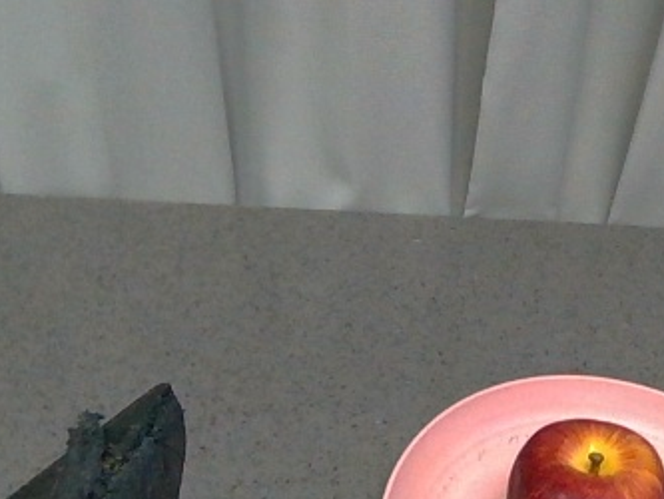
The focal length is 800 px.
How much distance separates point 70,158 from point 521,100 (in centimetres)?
38.7

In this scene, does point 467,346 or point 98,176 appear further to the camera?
point 98,176

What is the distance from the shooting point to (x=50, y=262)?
64.5cm

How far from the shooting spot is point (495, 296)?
0.591 m

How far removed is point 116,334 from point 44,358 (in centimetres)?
4.7

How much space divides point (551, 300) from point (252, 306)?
0.222m

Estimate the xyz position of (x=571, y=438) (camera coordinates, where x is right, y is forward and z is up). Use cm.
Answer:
(11.4, 36.6, -9.0)

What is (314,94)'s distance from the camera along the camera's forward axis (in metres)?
0.656

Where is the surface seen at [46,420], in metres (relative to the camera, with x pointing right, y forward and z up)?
(-0.170, 0.501, -0.103)

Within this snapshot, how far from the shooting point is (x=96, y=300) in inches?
23.68

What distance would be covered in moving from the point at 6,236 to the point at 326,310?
279 millimetres

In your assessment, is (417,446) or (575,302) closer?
(417,446)

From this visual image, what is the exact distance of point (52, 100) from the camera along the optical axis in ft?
2.258

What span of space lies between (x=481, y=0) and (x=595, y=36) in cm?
9.2

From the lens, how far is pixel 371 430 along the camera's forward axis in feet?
1.575

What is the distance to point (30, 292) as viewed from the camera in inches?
24.18

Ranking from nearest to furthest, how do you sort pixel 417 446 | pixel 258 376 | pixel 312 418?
pixel 417 446 < pixel 312 418 < pixel 258 376

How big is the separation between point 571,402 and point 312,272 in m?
0.239

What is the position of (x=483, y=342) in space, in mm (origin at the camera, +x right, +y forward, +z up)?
(106, 547, -65)

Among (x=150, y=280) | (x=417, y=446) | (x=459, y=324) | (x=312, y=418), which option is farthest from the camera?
(x=150, y=280)

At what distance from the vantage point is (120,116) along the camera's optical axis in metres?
0.687

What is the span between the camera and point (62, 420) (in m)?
0.500

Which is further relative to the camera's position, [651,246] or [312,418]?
[651,246]
